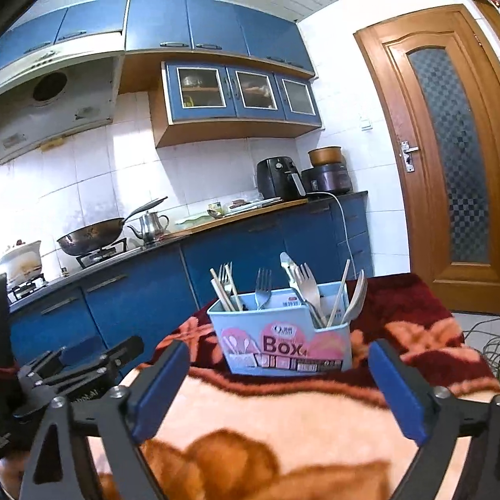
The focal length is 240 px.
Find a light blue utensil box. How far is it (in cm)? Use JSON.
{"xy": [273, 340], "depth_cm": 30.7}
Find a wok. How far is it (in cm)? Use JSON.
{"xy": [89, 238], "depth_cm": 68.6}
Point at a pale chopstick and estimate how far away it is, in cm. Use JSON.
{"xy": [337, 301], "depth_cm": 32.1}
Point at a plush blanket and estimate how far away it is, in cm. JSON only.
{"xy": [238, 444], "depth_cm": 21.7}
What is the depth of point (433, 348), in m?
0.30
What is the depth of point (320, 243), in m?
1.26
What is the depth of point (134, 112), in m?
0.97
